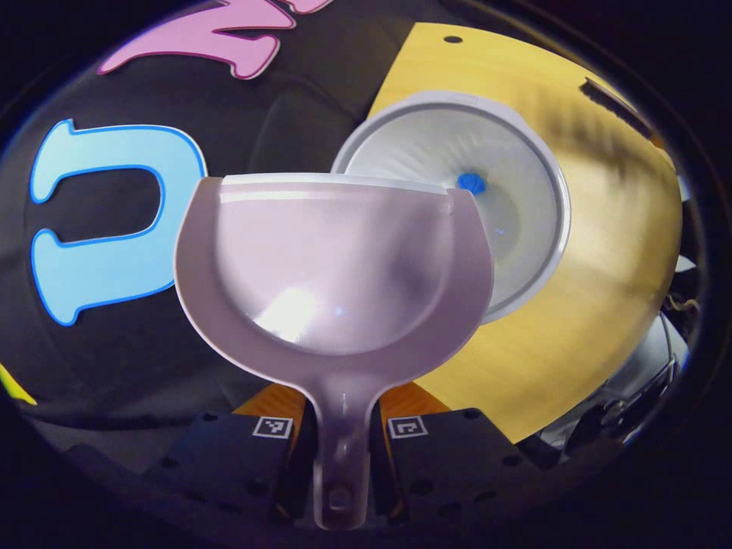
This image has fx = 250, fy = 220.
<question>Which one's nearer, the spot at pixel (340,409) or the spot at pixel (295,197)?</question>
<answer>the spot at pixel (340,409)</answer>
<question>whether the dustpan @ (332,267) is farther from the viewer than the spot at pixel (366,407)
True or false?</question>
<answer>true</answer>
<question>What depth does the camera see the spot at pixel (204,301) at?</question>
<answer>11.3 centimetres</answer>
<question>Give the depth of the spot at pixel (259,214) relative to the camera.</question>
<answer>13.2 centimetres</answer>
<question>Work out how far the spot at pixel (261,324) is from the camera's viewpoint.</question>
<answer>13.2 centimetres</answer>
